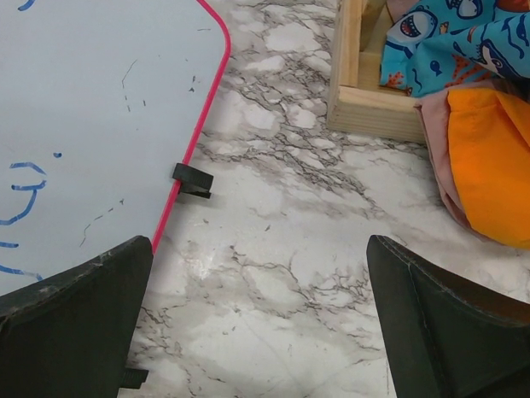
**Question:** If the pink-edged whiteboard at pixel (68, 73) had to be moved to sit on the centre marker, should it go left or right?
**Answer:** right

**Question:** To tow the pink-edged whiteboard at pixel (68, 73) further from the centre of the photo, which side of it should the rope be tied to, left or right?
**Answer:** left

